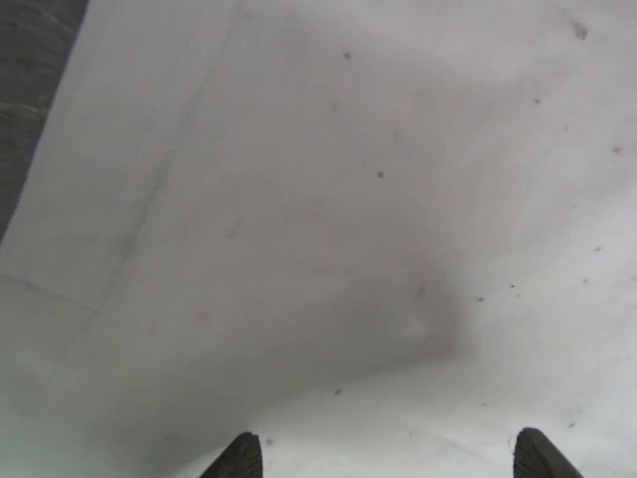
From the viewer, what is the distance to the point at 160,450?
11.7 cm

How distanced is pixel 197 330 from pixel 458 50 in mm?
101

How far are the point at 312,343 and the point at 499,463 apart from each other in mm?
74

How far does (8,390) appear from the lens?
4.54 inches

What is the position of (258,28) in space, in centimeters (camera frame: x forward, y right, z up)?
(10.0, -1.4, 4.9)

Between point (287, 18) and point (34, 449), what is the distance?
0.126m

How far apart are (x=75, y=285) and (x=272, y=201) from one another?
0.054 metres

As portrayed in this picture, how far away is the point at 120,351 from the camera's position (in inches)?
4.46

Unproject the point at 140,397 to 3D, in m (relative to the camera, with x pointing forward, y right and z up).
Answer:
(0.115, -0.047, -0.041)

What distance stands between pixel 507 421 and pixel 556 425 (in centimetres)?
1.8

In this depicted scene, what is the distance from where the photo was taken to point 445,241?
0.106 meters

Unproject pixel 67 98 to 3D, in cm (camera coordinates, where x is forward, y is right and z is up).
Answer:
(10.5, -5.8, 3.1)

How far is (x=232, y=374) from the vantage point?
0.114m

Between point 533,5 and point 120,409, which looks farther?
point 120,409

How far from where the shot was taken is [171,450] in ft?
0.384

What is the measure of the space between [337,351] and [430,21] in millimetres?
90

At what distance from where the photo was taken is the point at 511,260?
0.105 metres

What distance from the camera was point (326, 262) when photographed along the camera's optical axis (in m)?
0.108

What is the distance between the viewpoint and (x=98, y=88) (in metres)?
0.104
